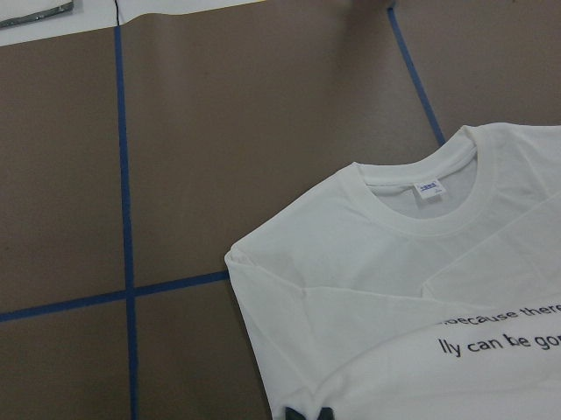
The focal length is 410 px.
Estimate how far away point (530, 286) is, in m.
0.436
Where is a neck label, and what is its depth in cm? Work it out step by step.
Pixel: (431, 188)
Edge pixels: (417, 192), (441, 185)
Apparent size = sqrt((441 - 417)**2 + (192 - 185)**2) = 25 px
Physical size ~ 3.0 cm
Distance from the camera = focal length * physical size / apparent size = 410 * 3.0 / 25 = 49.2 cm
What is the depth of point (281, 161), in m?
0.508
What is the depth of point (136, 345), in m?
0.432
